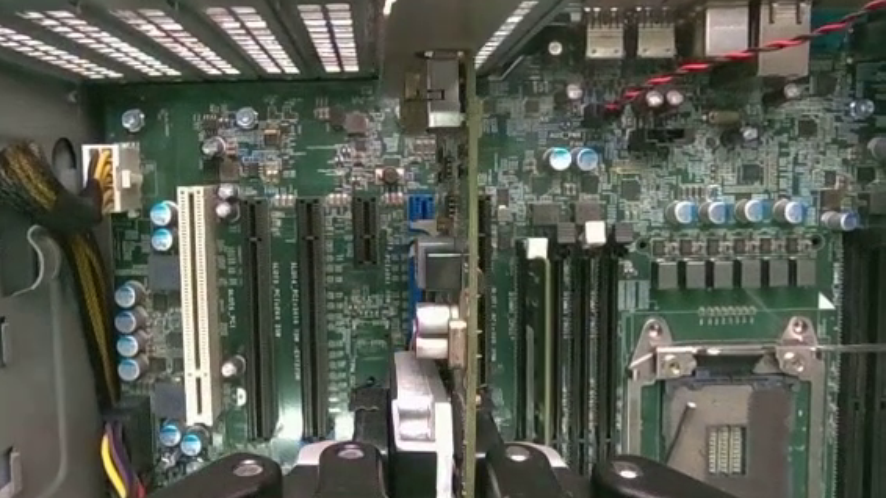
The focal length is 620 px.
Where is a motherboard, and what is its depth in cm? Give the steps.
Pixel: (658, 232)
Edge pixels: (113, 241), (841, 286)
Span in the image = √((841 - 113)² + (286 - 241)²) = 729 px
Actual span ≈ 27.6 cm
Depth = focal length · actual span / span in the image = 620 · 27.6 / 729 = 23.5 cm
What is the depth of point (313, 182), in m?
0.229
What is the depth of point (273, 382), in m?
0.232
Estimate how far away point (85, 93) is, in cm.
22.4
